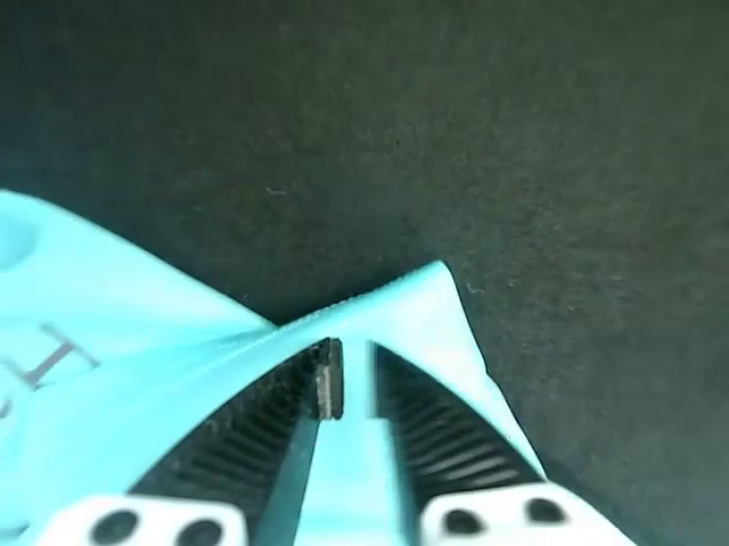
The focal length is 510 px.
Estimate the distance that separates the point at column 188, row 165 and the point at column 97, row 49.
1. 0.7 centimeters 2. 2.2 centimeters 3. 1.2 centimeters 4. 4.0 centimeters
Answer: 4
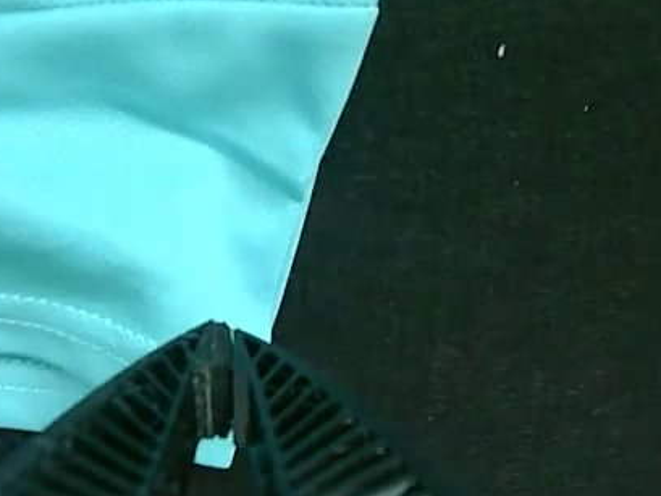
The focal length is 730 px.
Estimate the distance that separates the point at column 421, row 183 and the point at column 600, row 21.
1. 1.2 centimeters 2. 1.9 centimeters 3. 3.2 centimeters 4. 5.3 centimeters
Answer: 4
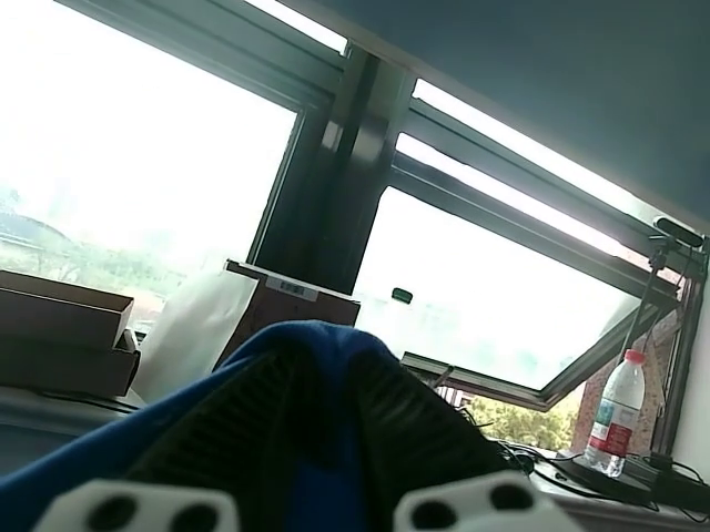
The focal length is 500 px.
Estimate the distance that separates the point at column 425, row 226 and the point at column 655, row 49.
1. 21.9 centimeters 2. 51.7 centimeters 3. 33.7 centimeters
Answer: 2
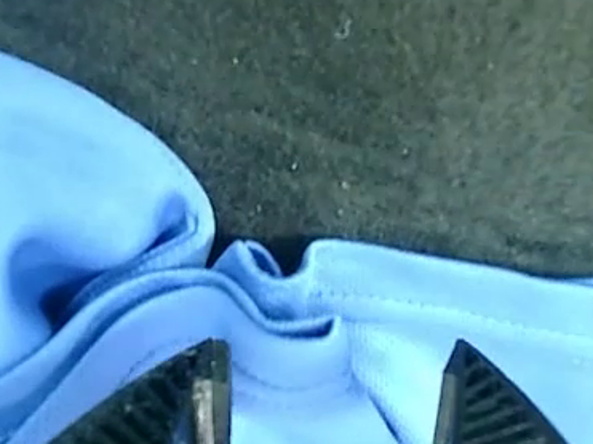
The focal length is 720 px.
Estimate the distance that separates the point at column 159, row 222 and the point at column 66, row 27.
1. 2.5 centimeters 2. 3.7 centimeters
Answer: 2
